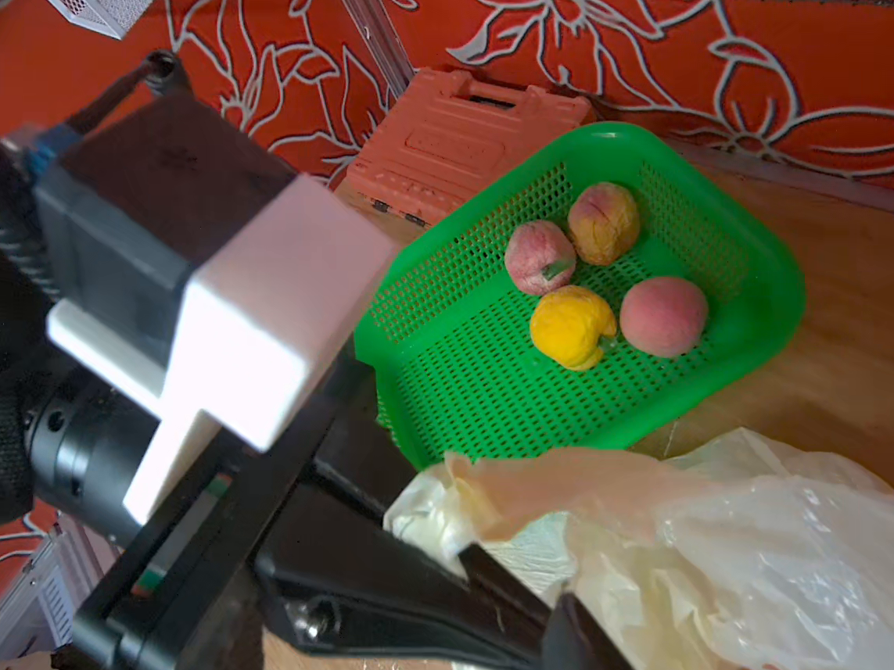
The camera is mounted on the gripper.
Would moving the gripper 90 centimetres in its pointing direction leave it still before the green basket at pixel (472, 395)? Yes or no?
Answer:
No
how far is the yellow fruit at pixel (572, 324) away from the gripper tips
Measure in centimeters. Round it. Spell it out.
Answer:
Thirty-nine centimetres
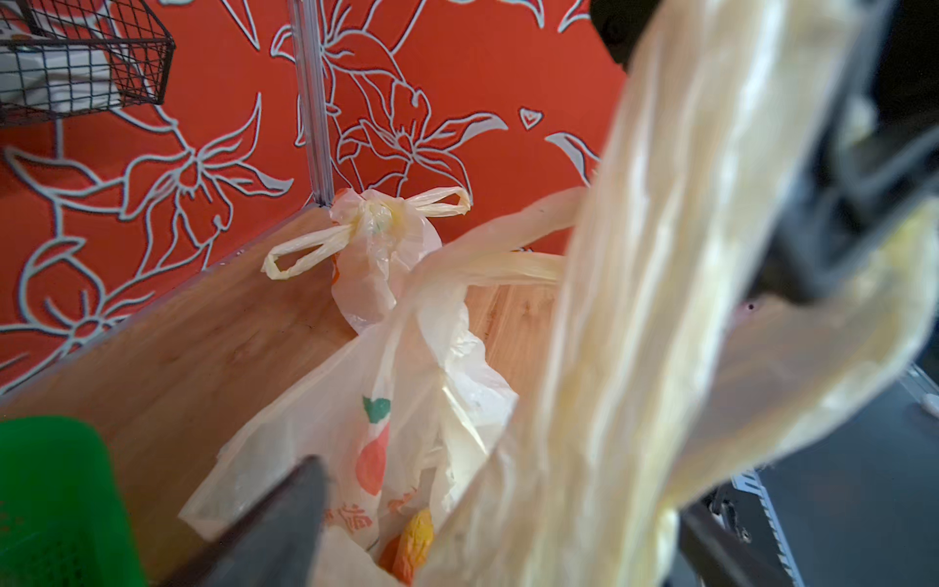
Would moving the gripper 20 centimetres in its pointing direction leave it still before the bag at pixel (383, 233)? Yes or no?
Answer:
Yes
